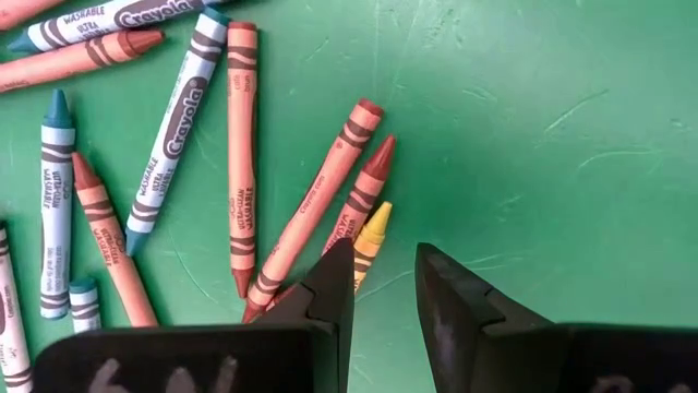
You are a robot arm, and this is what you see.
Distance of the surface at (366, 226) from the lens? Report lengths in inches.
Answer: Close to 4.5 in.
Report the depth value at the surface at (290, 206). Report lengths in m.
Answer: The surface at (290, 206) sits about 0.123 m away.
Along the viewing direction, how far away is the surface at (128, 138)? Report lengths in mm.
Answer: About 125 mm from the camera.
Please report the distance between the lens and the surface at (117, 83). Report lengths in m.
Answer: That's 0.120 m.
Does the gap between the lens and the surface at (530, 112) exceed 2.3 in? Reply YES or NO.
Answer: YES
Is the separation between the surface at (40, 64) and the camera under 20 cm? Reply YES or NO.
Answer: YES
